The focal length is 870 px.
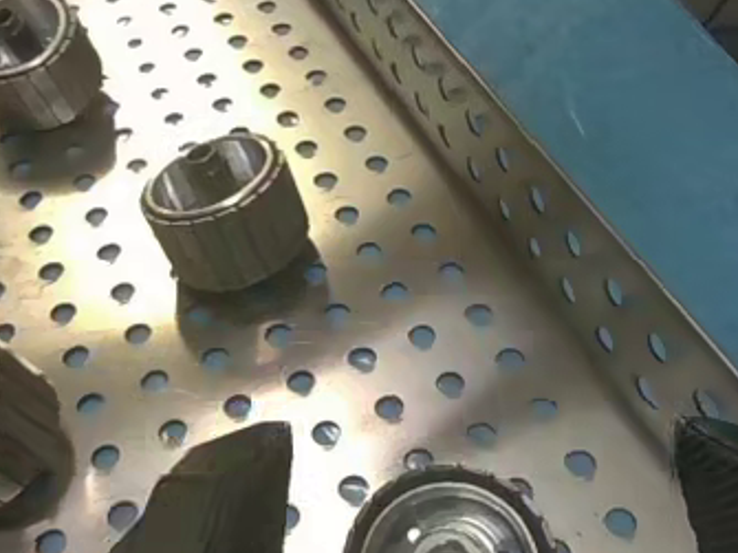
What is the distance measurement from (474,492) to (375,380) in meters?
0.046

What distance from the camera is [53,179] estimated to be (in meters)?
0.238

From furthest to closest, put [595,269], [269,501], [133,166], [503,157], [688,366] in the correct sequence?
[133,166] > [503,157] > [595,269] > [688,366] > [269,501]

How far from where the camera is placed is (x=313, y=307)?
0.201m

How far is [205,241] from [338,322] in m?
0.035

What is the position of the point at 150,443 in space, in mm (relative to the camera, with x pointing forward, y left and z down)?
(179, 46, 35)

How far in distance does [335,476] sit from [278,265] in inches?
2.11

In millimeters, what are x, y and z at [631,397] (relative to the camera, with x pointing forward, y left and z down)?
(173, -53, 25)

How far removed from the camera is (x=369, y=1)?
0.240 m

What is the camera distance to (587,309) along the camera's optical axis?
0.584 ft

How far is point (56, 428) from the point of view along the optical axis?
0.176 metres

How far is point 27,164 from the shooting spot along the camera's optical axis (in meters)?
0.244

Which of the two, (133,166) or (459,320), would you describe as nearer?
(459,320)

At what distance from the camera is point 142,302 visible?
0.676 ft

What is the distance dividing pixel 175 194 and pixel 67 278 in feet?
0.117

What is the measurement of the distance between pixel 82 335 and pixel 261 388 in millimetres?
46

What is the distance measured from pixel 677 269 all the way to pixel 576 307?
0.039 metres

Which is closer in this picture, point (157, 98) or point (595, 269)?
point (595, 269)

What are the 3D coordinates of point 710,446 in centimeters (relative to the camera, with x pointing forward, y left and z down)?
(9.6, -3.9, 1.9)

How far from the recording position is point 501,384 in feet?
0.601

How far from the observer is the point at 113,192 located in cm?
23.3

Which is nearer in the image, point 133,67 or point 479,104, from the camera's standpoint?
point 479,104

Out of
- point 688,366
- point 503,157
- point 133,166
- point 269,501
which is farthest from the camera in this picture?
point 133,166
